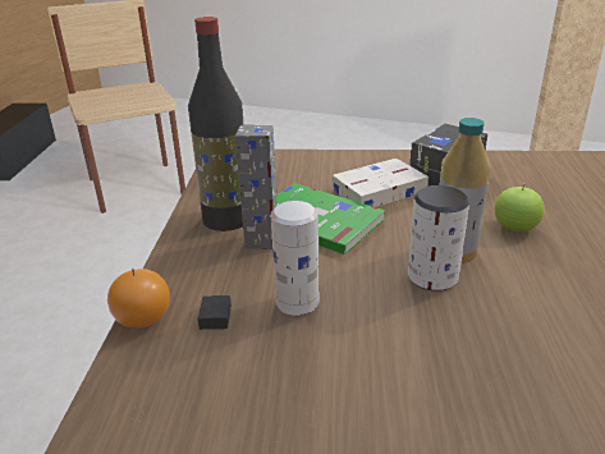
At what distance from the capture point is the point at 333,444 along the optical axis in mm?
528

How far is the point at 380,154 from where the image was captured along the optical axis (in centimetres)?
109.5

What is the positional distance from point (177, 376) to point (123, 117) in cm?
207.9

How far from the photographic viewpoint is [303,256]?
63.9cm

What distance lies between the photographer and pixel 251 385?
0.593 m

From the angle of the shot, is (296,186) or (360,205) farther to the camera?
(296,186)

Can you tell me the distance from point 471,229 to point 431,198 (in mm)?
104

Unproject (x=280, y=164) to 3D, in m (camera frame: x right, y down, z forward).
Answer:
(-0.041, -0.118, 1.064)

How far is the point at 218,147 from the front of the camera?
0.791m

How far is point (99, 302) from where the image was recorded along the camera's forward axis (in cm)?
207.9

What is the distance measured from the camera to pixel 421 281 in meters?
0.718

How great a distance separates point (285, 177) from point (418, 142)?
9.49 inches

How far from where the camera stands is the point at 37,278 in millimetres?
2219

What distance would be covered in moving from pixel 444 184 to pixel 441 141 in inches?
9.97

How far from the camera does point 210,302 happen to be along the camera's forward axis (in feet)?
2.247

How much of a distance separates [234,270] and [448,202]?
29.7 centimetres

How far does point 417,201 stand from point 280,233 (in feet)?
0.574

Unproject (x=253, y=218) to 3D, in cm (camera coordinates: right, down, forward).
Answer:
(-6.7, -1.3, 78.9)

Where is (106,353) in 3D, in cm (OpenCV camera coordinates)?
(-21.8, 14.1, 64.0)
